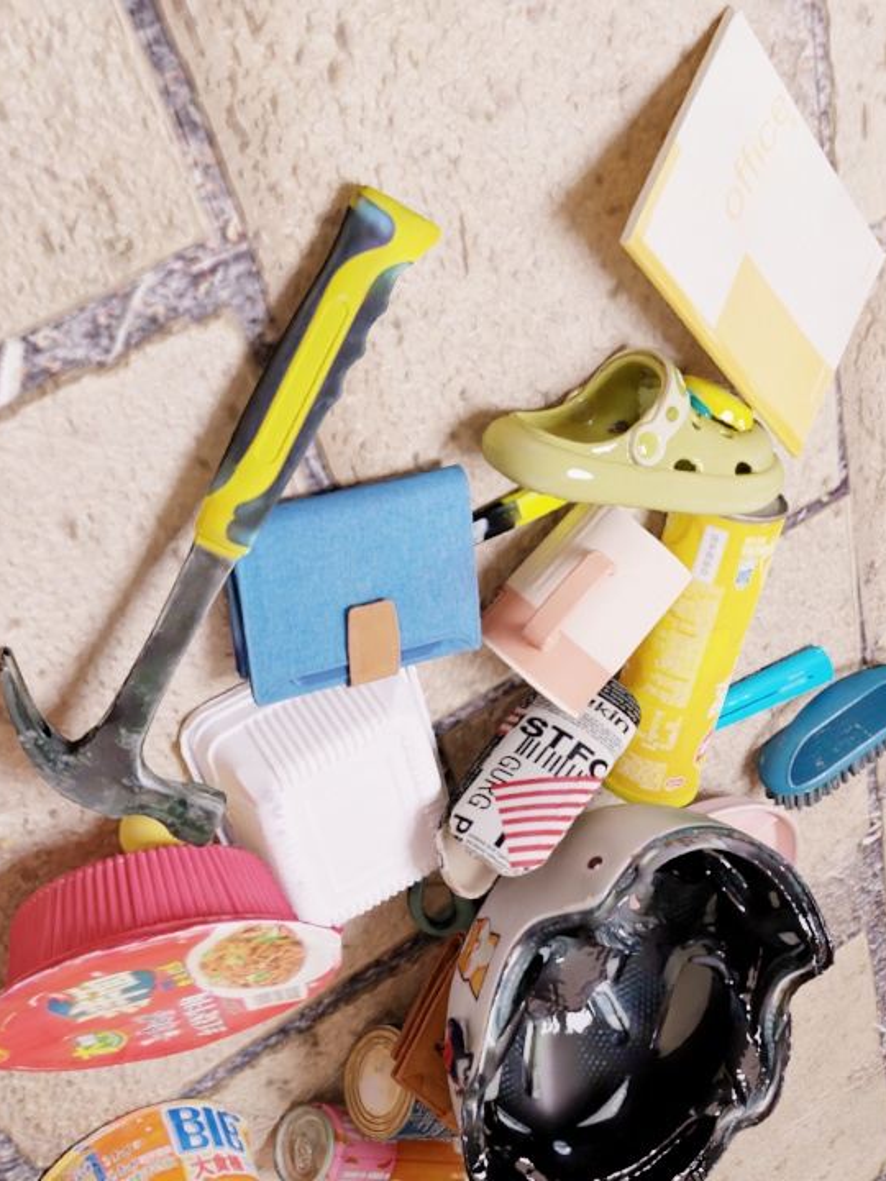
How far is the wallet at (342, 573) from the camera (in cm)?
78.2
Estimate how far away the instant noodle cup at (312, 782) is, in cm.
85.1
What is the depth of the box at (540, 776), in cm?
89.6
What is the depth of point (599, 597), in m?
0.804
